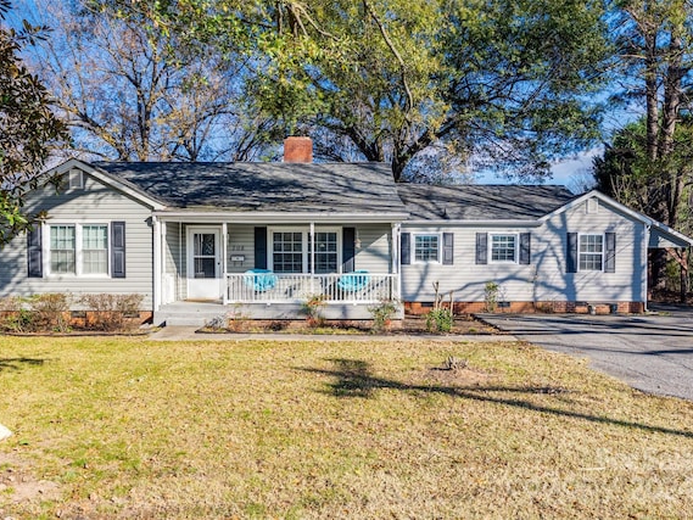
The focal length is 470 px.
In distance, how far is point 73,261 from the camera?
12.5 m

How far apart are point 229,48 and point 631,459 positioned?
9.48 m

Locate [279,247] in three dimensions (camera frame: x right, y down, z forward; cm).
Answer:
(-202, -37, 1417)

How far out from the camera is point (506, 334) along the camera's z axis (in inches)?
448

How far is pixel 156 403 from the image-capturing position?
6.09 meters

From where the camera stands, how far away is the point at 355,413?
5.78 meters

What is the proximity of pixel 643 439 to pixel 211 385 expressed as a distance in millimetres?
5441

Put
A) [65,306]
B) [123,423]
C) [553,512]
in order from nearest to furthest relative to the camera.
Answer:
[553,512], [123,423], [65,306]

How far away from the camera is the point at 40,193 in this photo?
12375mm

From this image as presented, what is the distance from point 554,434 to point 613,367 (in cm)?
393

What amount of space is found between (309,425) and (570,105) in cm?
2059

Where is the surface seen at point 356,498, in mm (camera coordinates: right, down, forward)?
(75, 1904, 3775)

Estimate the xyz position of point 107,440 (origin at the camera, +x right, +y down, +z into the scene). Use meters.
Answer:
(-2.52, 1.90, 4.91)

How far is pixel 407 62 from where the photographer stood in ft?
40.8

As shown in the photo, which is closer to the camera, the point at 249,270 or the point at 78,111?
the point at 249,270

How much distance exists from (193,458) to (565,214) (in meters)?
14.2

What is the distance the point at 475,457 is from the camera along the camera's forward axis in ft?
15.1

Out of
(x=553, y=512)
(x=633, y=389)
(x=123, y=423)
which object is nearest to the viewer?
(x=553, y=512)

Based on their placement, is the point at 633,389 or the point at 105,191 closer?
the point at 633,389

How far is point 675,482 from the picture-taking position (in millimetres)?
4114

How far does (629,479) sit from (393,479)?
2.04 meters

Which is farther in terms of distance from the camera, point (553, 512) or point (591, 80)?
point (591, 80)

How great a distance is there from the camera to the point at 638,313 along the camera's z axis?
15415mm
